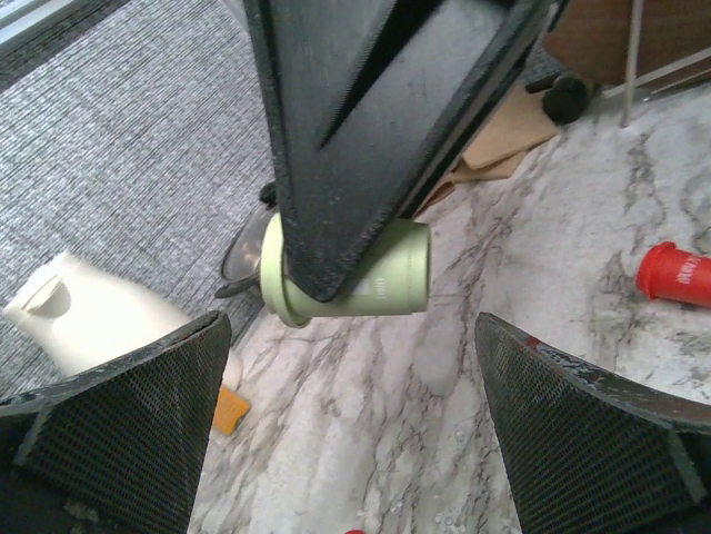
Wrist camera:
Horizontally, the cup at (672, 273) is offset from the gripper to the right.
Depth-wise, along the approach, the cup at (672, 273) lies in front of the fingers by 7.4 centimeters.
